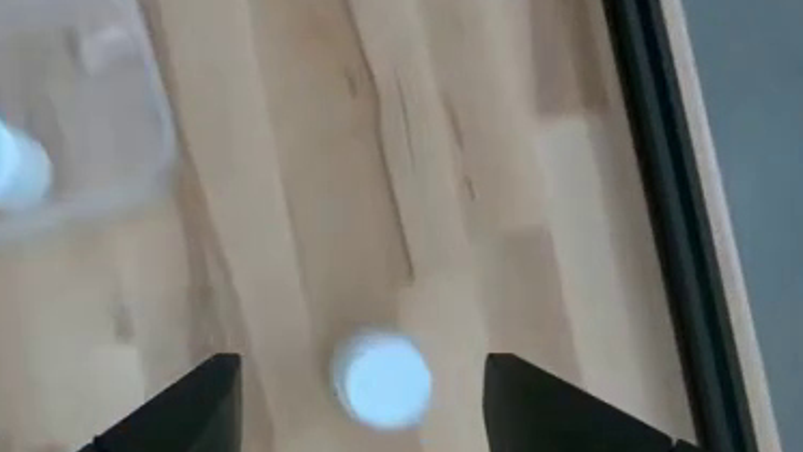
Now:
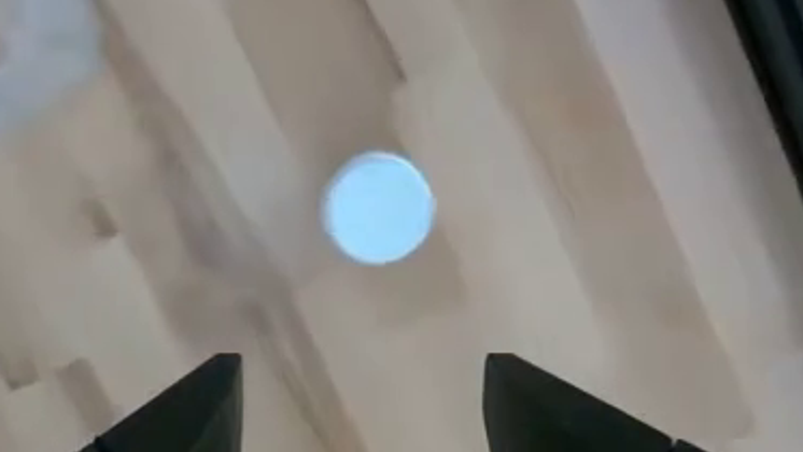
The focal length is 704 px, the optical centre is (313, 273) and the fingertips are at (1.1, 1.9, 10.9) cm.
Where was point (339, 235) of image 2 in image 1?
[335, 395]
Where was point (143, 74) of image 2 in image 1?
[201, 212]
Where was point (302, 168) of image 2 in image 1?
[313, 329]
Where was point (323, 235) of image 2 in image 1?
[320, 393]
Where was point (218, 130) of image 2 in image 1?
[251, 277]
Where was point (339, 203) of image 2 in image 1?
[341, 367]
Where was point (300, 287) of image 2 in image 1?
[283, 435]
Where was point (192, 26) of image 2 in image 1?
[255, 189]
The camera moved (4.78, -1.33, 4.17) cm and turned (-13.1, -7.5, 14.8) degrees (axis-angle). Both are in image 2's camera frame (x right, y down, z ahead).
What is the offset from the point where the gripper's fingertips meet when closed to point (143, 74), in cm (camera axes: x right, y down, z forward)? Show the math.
In image 1: (201, 212)
Lens distortion: small
With the camera's turn undone = (201, 212) rotated by (13.1, 7.5, -14.8) degrees = (257, 68)
Parallax in x = 257 - 143 = 114 px
Pixels from centre = 257 - 313 = -56 px
Depth = (focal length * move right - pixels from centre * move ahead) / parallax = (704 * 4.78 - (-56) * 4.17) / 114 = (3365.12 - (-233.52)) / 114 = 3598.64 / 114 = 31.6 cm
Right of the camera = (x - centre x) * depth / focal length = (143 - 313) * 31.6 / 704 = -7.6 cm
Down from the camera = (y - centre y) * depth / focal length = (74 - 273) * 31.6 / 704 = -8.9 cm
From the fingertips = (right, down, depth) - fingertips = (-7.6, -8.9, 31.6) - (1.1, 1.9, 10.9) = (-8.7, -10.8, 20.7) cm
Is that point where the fingertips would close? no
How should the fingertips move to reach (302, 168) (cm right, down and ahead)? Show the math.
In image 1: (313, 329)
Lens distortion: small
With the camera's turn undone = (313, 329) rotated by (13.1, 7.5, -14.8) degrees = (399, 154)
Parallax in x = 399 - 302 = 97 px
Pixels from centre = 399 - 313 = 86 px
Depth = (focal length * move right - pixels from centre * move ahead) / parallax = (704 * 4.78 - 86 * 4.17) / 97 = (3365.12 - 358.62) / 97 = 3006.5 / 97 = 31.0 cm
Right of the camera = (x - centre x) * depth / focal length = (302 - 313) * 31.0 / 704 = -0.5 cm
Down from the camera = (y - centre y) * depth / focal length = (168 - 273) * 31.0 / 704 = -4.6 cm
From the fingertips = (right, down, depth) - fingertips = (-0.5, -4.6, 31.0) - (1.1, 1.9, 10.9) = (-1.6, -6.5, 20.1) cm
Is that point where the fingertips would close? no
